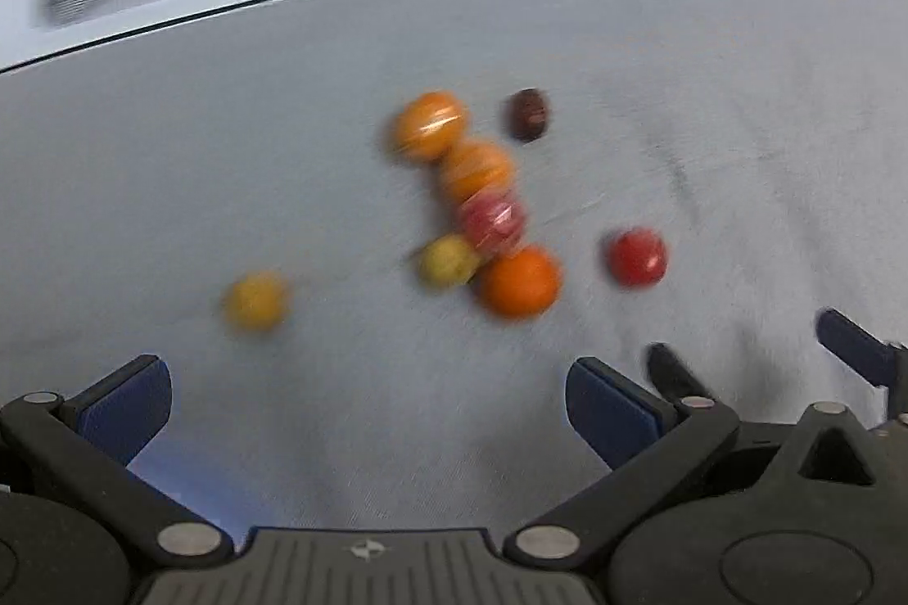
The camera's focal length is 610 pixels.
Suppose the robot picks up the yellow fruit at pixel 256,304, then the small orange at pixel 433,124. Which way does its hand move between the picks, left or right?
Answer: right
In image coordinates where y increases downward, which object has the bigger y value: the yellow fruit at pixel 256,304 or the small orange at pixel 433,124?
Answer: the yellow fruit
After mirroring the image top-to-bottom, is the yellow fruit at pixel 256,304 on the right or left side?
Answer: left
